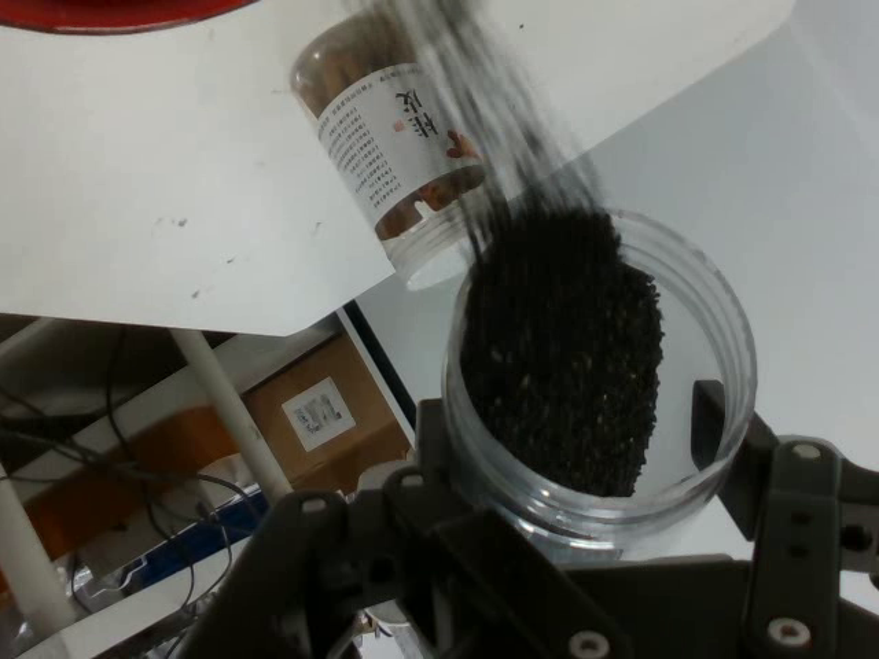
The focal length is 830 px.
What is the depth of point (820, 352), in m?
0.932
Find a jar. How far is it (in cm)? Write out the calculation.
Pixel: (407, 164)
Opposite edges: (330, 31), (457, 244)
Size in pixels = √((457 − 330)² + (244 − 31)²) = 248 px
Physical size ≈ 11.6 cm
Depth = focal length × physical size / size in pixels = 830 × 11.6 / 248 = 38.8 cm
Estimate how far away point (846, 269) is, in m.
0.921
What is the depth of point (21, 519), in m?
0.780
